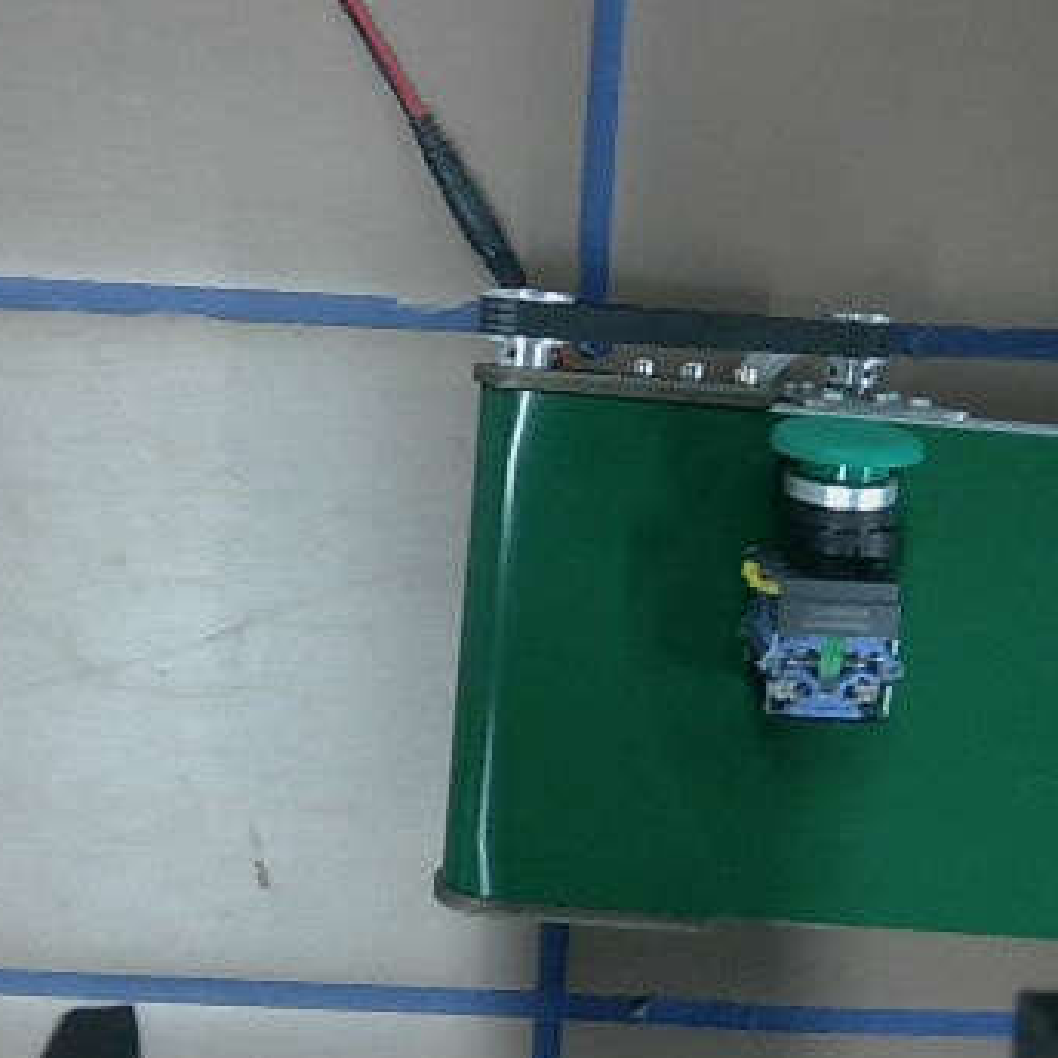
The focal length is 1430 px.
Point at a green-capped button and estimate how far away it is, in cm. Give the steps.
Location: (847, 450)
Edges: (773, 449), (921, 449)
Span in pixels = 921 - 773 = 148 px
Real span ≈ 3.8 cm
Depth = focal length · real span / span in pixels = 1430 · 3.8 / 148 = 36.7 cm
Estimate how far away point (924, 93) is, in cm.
44.6
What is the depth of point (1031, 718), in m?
0.409
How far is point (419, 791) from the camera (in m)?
0.487
